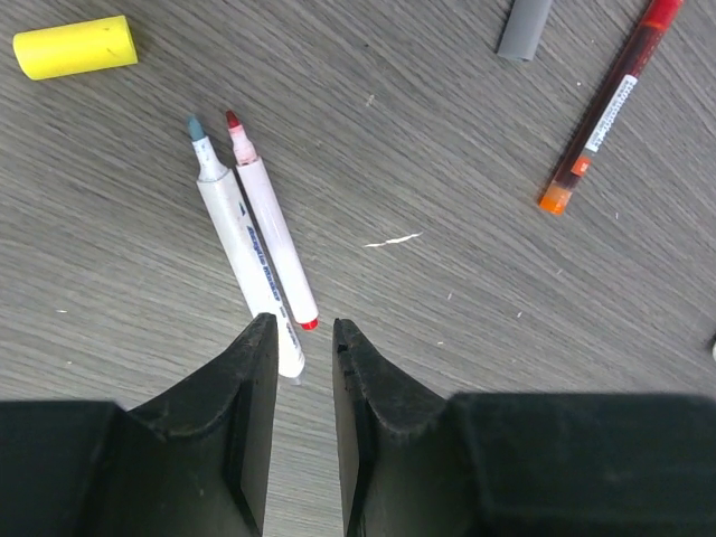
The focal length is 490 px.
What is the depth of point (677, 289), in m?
0.254
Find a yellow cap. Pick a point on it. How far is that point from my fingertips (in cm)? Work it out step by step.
Where the fingertips would meet: pixel (302, 329), depth ≈ 14.9 cm
Yellow cap: pixel (82, 47), depth ≈ 13.3 cm
Forward = object depth - fingertip depth = 13.3 - 14.9 = -1.6 cm
Right of the fingertips ≈ -6.1 cm
Down from the fingertips ≈ -8.0 cm
Distance = √(forward² + right² + down²) = √((-1.6)² + (-6.1)² + (-8.0)²) = 10.2 cm
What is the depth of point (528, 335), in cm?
23.9
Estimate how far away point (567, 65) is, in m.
0.183
